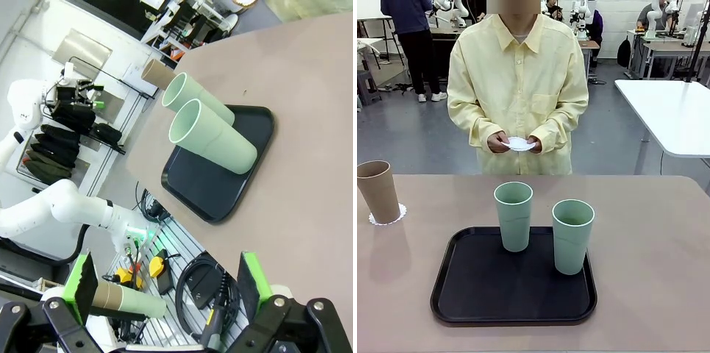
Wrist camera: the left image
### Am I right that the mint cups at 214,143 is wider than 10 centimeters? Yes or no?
no

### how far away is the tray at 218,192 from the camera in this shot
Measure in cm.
55.5 centimeters

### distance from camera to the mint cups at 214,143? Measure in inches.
17.4 inches

